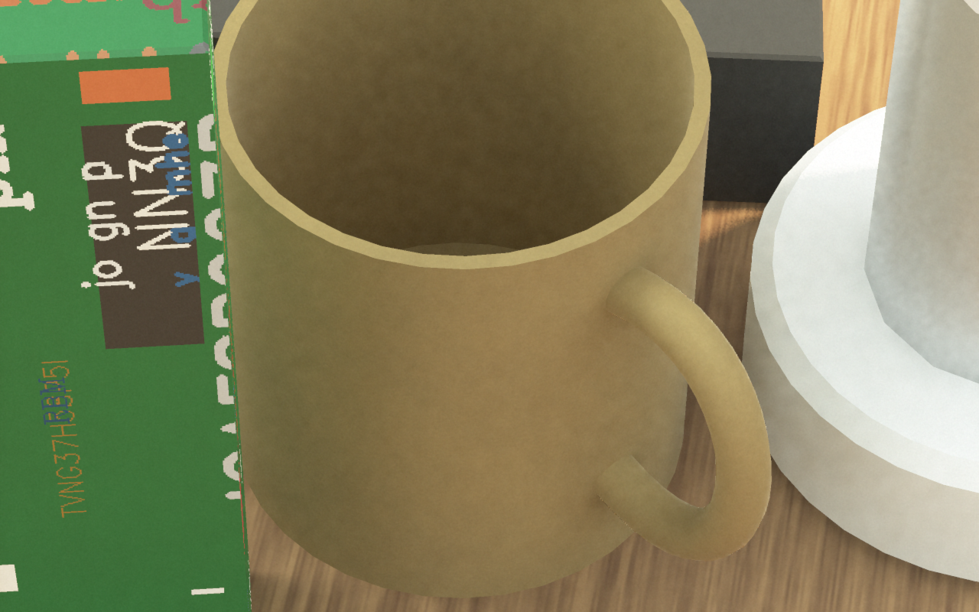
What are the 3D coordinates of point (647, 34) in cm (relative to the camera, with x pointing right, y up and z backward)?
(2.9, 5.0, -67.4)

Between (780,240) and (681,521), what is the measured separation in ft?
0.228

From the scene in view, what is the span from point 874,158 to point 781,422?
0.059 metres

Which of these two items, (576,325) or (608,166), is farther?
(608,166)

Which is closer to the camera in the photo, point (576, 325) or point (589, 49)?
point (576, 325)

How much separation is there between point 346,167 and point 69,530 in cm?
12.6

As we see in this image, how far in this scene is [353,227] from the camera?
73.4 centimetres

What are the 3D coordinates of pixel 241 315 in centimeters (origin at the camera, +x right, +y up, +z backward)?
(-4.6, -0.2, -66.8)

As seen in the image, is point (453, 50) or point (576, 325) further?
point (453, 50)

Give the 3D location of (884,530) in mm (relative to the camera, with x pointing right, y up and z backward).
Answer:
(76, -43, -692)

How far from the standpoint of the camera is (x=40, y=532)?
0.621 metres

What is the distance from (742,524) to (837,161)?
4.04 inches

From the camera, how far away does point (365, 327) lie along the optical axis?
63.7cm

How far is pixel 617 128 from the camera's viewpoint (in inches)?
27.60

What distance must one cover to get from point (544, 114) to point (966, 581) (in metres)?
0.123

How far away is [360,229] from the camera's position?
28.95 inches

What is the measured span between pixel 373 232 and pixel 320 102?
0.046 metres

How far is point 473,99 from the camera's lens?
0.713 meters

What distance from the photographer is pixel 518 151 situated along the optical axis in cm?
72.3

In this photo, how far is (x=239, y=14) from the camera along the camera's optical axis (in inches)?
25.94

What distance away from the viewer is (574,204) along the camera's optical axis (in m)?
0.727
